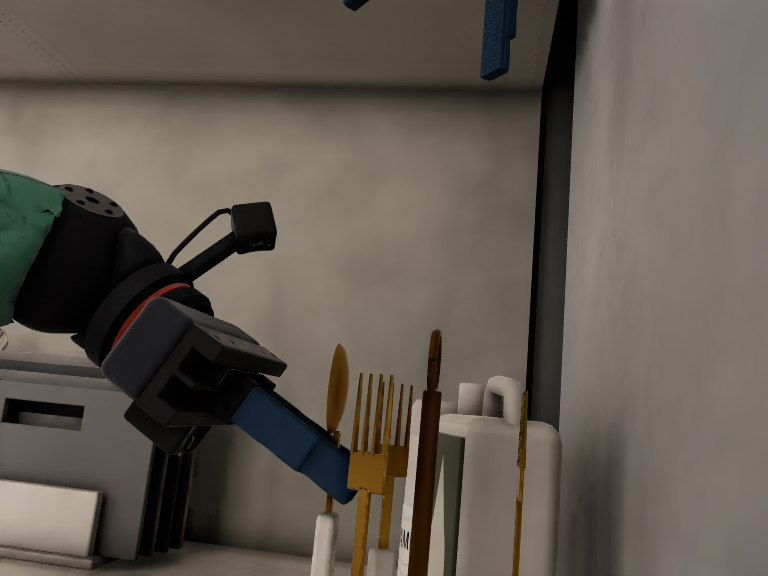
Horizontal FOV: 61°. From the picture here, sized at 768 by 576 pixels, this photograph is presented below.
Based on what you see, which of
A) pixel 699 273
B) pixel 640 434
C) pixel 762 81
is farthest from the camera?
pixel 640 434

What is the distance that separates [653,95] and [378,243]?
0.505m

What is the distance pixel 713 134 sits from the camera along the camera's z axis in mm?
283

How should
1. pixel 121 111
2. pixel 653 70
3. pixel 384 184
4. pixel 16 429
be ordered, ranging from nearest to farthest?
pixel 653 70 → pixel 16 429 → pixel 384 184 → pixel 121 111

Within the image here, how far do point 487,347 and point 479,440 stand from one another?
408 mm

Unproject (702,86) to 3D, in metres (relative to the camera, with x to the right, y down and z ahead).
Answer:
(0.149, -0.094, 0.303)

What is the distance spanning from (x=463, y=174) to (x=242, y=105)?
339mm

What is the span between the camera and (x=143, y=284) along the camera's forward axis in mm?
346

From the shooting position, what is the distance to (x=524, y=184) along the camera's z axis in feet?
2.813

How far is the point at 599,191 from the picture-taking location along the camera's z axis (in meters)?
0.579

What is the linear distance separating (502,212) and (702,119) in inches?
21.85

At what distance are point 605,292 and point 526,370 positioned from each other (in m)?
0.310

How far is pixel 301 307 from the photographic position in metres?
0.868

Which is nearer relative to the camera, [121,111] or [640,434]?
[640,434]

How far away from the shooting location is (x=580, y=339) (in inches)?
24.94

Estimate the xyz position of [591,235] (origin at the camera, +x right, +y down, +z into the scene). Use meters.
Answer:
(0.195, -0.049, 0.608)

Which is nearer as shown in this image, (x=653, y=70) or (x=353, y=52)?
(x=653, y=70)

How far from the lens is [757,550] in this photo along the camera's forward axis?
0.696 ft

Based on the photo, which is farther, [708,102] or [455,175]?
[455,175]

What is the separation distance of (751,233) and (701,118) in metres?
0.090

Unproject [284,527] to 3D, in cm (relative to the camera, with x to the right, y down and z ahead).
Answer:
(-12.5, 30.1, 81.4)

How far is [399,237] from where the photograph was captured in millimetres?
867

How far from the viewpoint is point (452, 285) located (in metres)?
0.844
